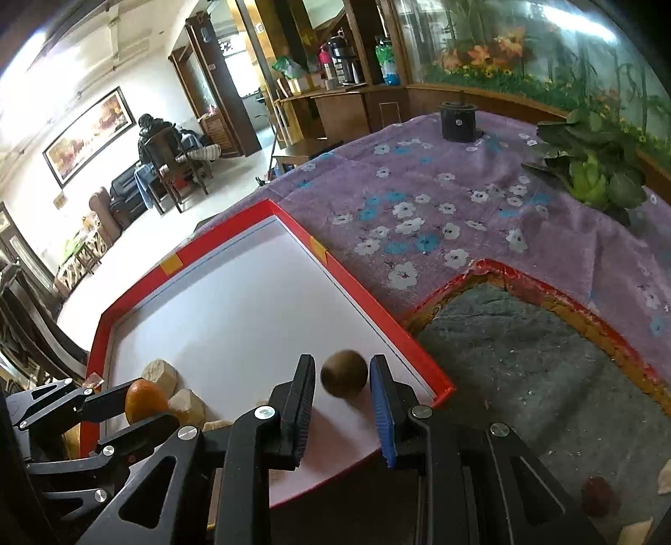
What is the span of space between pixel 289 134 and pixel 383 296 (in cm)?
212.4

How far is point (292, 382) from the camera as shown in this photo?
0.313ft

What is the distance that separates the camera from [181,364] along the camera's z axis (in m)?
0.17

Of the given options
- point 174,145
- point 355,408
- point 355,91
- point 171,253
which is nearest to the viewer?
point 355,408

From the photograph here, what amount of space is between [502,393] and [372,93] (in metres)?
1.46

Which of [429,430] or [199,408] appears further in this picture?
[199,408]

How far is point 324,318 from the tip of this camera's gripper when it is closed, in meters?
0.05

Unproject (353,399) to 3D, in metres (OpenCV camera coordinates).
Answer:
(0.008, 0.054, 0.130)

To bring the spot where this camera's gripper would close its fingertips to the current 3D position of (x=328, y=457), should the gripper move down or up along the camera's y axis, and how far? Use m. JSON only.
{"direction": "down", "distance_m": 0.043}

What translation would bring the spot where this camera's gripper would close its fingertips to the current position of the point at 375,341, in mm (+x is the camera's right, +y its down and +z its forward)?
(21, -11, 22)

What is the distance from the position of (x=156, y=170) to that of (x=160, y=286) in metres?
3.01

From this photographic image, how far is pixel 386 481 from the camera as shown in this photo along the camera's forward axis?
102 mm

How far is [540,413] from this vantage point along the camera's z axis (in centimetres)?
9.7

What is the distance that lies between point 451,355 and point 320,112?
1.72 m

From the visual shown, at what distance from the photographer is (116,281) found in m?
1.96

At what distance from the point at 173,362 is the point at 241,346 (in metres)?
0.07

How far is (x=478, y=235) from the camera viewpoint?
0.19m

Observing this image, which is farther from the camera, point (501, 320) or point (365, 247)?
point (365, 247)

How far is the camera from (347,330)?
160 millimetres

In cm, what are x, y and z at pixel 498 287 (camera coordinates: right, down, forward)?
(10.8, -0.7, 15.0)

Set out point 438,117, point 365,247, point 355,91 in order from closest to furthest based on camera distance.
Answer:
point 365,247
point 438,117
point 355,91

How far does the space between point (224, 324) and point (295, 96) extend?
1.89 metres

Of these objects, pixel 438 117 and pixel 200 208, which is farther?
pixel 200 208

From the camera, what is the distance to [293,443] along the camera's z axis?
0.227 ft

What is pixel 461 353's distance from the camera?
0.441 feet

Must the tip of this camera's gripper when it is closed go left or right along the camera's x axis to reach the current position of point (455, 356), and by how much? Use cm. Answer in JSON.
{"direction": "right", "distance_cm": 6.6}

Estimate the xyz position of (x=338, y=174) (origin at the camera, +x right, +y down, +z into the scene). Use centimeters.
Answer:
(0.0, -16.4, 31.5)
